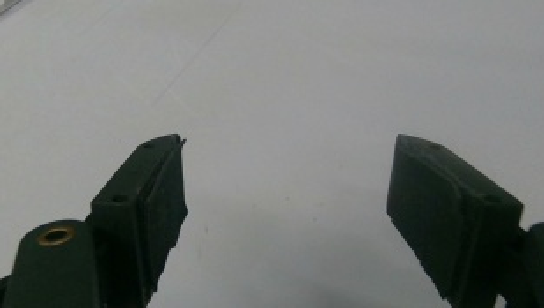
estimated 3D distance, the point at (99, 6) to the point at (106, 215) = 32.1 cm.
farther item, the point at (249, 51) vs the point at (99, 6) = The point at (99, 6).
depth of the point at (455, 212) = 7.4 cm.
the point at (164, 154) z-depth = 8.7 cm.
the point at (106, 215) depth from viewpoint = 6.8 cm.
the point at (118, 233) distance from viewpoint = 6.9 cm.
